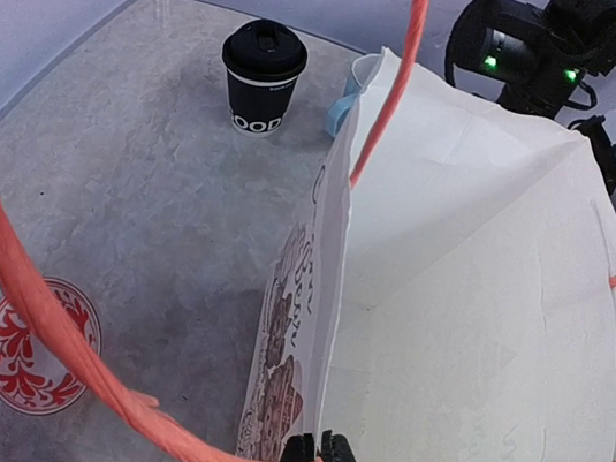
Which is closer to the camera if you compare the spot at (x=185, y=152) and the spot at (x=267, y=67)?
The spot at (x=267, y=67)
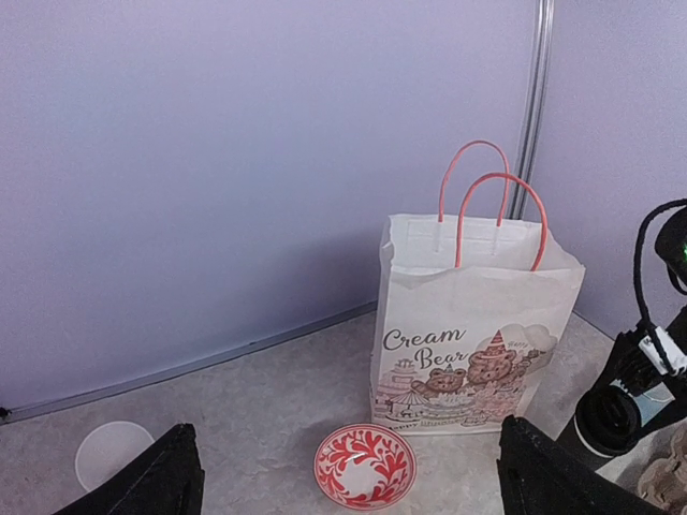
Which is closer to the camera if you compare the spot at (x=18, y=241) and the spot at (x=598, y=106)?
The spot at (x=18, y=241)
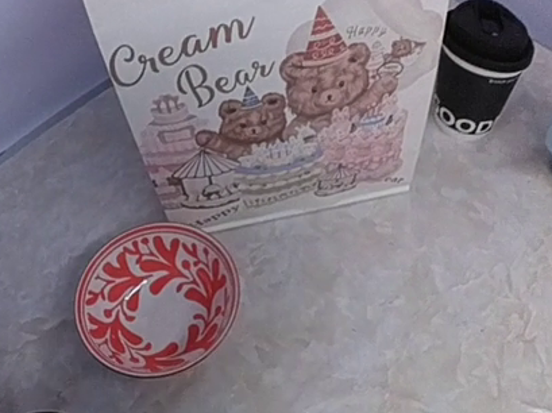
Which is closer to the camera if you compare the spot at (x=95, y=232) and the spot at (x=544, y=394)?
The spot at (x=544, y=394)
